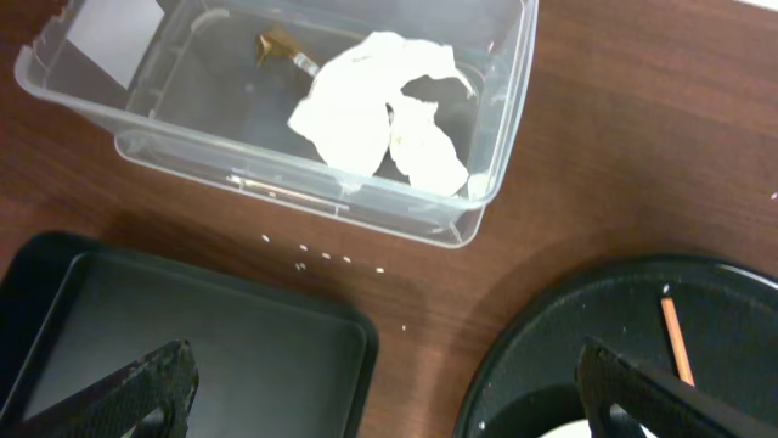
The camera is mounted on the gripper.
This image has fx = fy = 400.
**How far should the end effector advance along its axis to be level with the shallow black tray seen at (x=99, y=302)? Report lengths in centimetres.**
approx. 18.2 cm

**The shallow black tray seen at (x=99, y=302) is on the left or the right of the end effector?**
left

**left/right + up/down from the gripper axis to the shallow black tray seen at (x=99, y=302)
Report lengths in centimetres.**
23.3 cm left, 12.5 cm down

